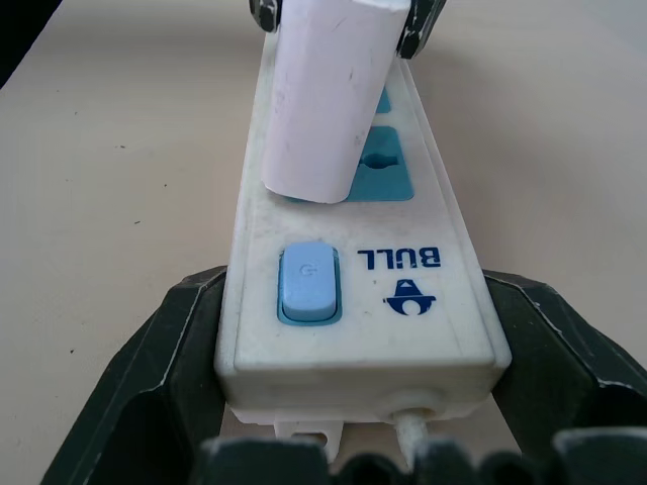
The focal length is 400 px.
Input: How far does the camera sit from the charger at 329,100 in millimeters? Just the number.
Output: 79
Input: depth of the blue socket at 384,177
(in millimeters) Just the number.
Output: 103
Input: Say the depth of the power strip at 353,232. (in millimeters) Just the number.
Output: 90
Input: Depth estimate for the blue switch at 305,282, please. (in millimeters) Just the number.
Output: 78
Input: please estimate depth for the spot at pixel 250,279
(in millimeters) Just the number.
Output: 82
Input: Who's closer to the camera, the spot at pixel 417,149 or the spot at pixel 362,47?
Output: spot at pixel 362,47
Input: i need the depth for the spot at pixel 313,98
(in millimeters) Just the number.
Output: 78
Input: How far away from the viewer does the spot at pixel 342,117 sit in millimeters? Just the number.
Output: 81
